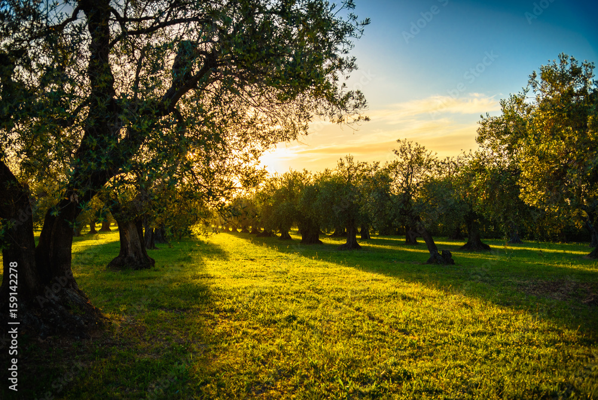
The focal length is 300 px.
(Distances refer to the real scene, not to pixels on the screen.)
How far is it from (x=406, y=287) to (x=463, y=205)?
25.0 m

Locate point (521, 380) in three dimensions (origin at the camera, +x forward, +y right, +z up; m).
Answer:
(6.82, 5.08, -4.12)

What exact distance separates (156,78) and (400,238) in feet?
235

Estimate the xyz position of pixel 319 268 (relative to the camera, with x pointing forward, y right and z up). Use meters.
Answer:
(22.50, 1.51, -5.17)

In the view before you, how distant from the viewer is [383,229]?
34312mm

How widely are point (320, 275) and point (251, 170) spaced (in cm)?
1196

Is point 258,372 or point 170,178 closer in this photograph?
point 170,178

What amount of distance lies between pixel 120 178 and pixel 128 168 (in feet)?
4.42

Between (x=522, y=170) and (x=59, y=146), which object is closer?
(x=59, y=146)

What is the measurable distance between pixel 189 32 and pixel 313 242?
141 ft

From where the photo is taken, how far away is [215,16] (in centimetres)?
720

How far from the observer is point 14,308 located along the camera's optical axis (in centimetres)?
798

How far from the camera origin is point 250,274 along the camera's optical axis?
19.9 m

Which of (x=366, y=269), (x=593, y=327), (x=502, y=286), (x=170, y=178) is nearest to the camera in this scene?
(x=170, y=178)

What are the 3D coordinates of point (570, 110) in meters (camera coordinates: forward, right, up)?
(12.52, 11.40, 3.76)

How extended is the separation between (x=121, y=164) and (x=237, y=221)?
3106mm

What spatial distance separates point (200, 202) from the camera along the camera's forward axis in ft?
26.0

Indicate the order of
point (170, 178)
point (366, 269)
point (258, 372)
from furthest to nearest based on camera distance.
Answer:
1. point (366, 269)
2. point (258, 372)
3. point (170, 178)

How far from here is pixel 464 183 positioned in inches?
766

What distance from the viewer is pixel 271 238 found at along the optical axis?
59844mm

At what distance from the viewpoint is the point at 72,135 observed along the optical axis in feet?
23.5

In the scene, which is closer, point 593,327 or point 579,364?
point 579,364

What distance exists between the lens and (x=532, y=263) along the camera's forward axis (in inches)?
1041
